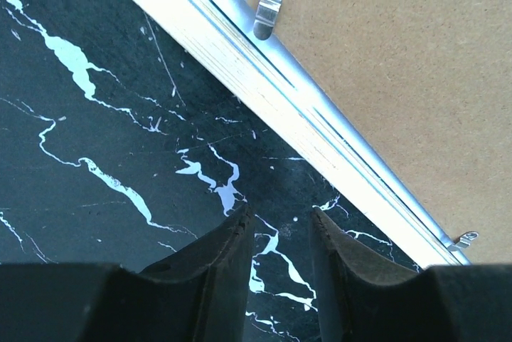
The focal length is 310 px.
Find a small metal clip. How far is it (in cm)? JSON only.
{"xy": [463, 240], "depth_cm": 20.1}
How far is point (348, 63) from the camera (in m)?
0.140
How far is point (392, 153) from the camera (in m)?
0.167
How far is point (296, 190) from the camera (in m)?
0.181
